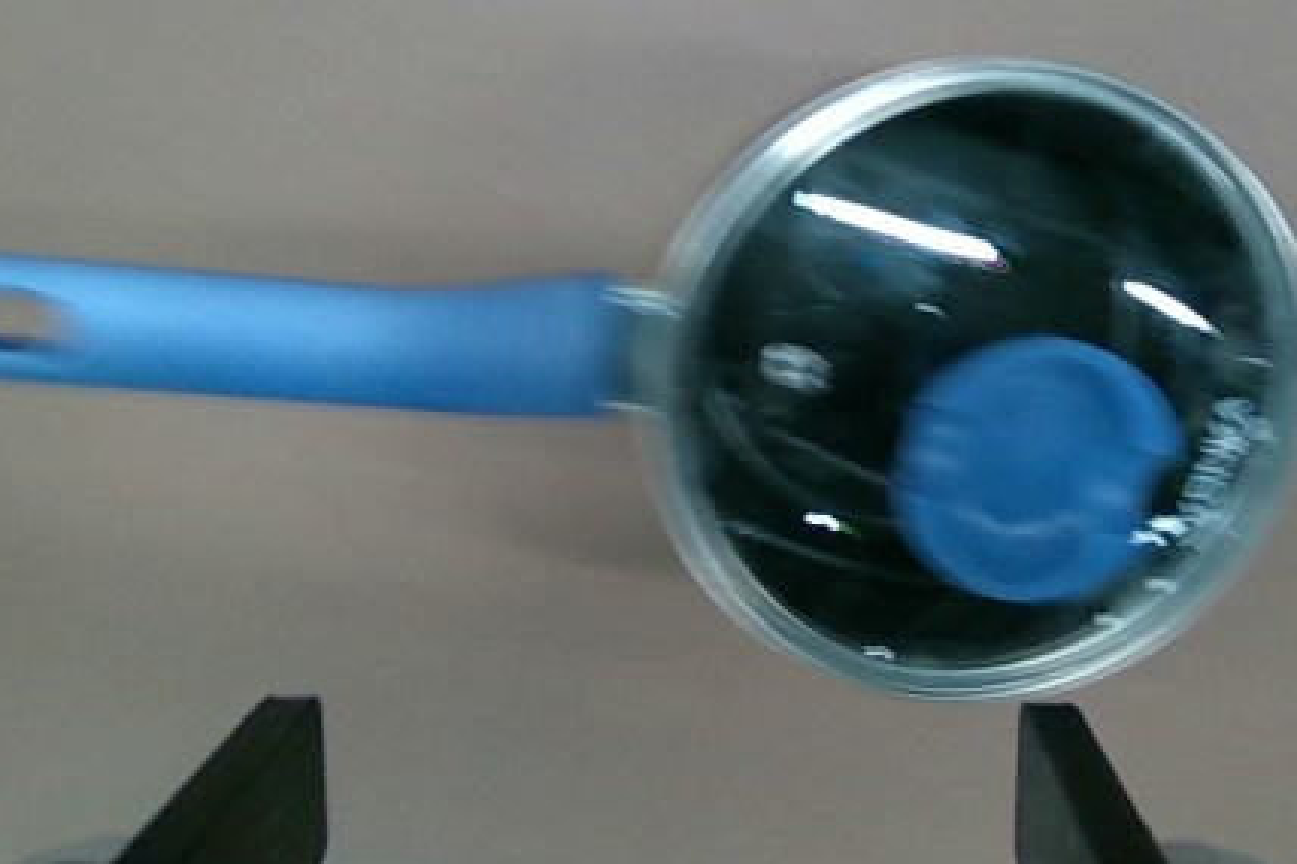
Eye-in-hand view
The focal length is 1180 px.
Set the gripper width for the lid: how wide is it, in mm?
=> ~169mm
